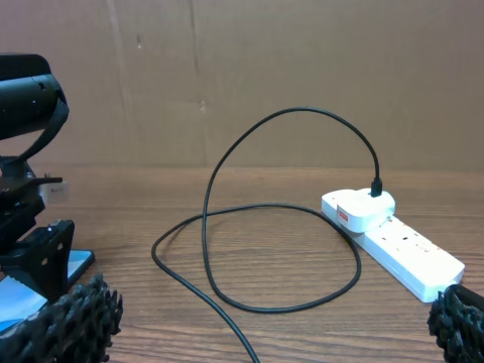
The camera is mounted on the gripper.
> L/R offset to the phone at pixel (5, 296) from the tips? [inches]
To line the gripper up with the phone at pixel (5, 296), it needs to move 11.1 inches left.
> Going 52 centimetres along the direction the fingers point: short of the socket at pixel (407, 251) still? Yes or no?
no
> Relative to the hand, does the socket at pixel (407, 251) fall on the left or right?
Aligning the TCP with the socket at pixel (407, 251) requires a shift to the right.
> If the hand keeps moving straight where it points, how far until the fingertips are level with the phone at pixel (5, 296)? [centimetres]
The forward distance from the fingertips along the approach axis to the phone at pixel (5, 296) is 17.6 centimetres.
